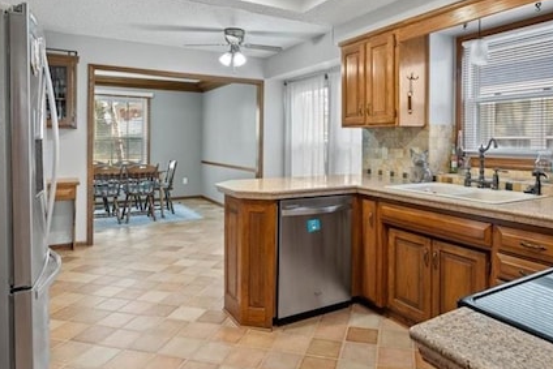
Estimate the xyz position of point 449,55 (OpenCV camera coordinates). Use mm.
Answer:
(1410, -1052, 3316)

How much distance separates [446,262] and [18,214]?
2118 millimetres

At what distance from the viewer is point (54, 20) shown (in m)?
4.31

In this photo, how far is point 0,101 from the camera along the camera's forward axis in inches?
69.5

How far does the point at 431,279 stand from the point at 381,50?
1.84 m

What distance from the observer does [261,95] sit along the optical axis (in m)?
6.07

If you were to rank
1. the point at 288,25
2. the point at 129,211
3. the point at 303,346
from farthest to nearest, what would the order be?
the point at 129,211 → the point at 288,25 → the point at 303,346

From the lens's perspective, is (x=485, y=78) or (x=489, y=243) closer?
(x=489, y=243)

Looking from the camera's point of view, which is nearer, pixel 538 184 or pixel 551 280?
pixel 551 280

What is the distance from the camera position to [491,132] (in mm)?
3105

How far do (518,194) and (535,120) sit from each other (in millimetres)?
623

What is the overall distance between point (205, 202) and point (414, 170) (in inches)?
232

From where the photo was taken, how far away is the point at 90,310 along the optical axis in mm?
3251

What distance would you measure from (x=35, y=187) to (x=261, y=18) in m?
2.80

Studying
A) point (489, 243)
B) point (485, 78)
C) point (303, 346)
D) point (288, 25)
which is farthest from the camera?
point (288, 25)

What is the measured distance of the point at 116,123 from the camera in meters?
8.49

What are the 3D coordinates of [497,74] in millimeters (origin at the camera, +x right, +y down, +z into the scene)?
(1649, -816, 3011)

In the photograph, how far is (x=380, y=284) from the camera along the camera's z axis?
2.93 metres

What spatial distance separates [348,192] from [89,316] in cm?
199

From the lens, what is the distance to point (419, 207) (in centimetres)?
255

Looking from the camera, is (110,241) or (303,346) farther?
(110,241)

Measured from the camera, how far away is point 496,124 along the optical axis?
3.06 meters

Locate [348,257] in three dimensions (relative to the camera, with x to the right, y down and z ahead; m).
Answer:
(0.53, 0.52, 3.08)
